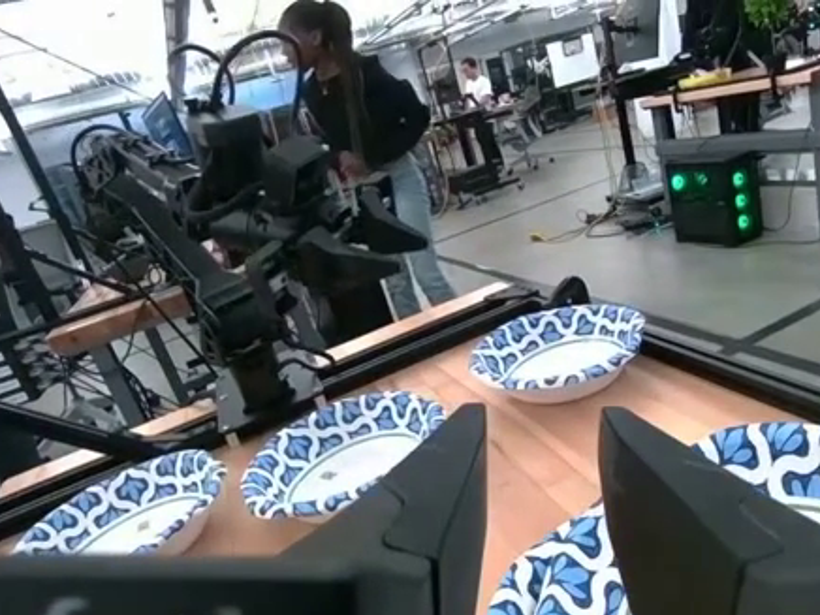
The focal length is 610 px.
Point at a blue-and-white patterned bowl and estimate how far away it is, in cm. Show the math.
Location: (326, 457)
Edge pixels: (250, 511), (421, 397)
Size in pixels = sqrt((421 - 250)**2 + (511 - 397)**2) = 206 px
Actual size ~ 18.5 cm
Distance = focal length * actual size / size in pixels = 610 * 18.5 / 206 = 54.8 cm
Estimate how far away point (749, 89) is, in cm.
296.7
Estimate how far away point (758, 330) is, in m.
2.360
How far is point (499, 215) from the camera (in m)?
5.012
